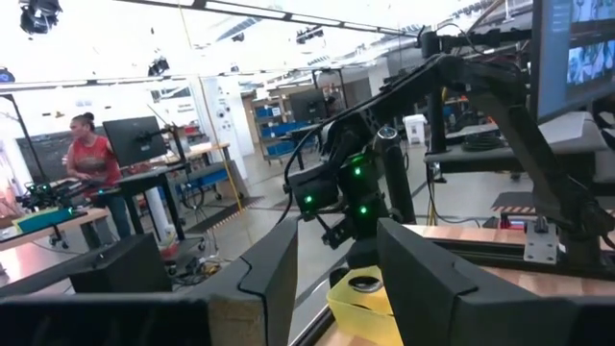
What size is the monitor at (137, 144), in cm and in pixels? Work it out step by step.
Actual size ≈ 41.9 cm
Edges: (128, 118), (143, 161)
Apparent size = √((143 - 128)² + (161 - 118)²) = 46 px
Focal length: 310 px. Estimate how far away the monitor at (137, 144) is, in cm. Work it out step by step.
Distance = focal length · actual size / apparent size = 310 · 41.9 / 46 = 282.4 cm
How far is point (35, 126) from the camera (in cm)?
422.1
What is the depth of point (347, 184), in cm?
47.7
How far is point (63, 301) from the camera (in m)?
0.04
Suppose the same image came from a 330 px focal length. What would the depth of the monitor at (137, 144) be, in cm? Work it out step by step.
Distance = focal length · actual size / apparent size = 330 · 41.9 / 46 = 300.6 cm
